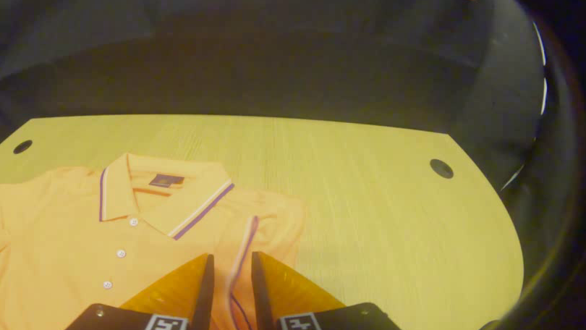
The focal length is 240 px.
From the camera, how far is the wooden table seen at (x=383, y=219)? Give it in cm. 25.4cm
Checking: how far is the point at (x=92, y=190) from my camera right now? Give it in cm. 20.5cm
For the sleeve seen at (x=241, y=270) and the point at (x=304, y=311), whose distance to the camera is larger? the sleeve seen at (x=241, y=270)
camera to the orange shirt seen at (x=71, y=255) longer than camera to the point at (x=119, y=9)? nope
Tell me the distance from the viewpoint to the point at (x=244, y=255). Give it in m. 0.194m
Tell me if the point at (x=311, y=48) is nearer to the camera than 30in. yep
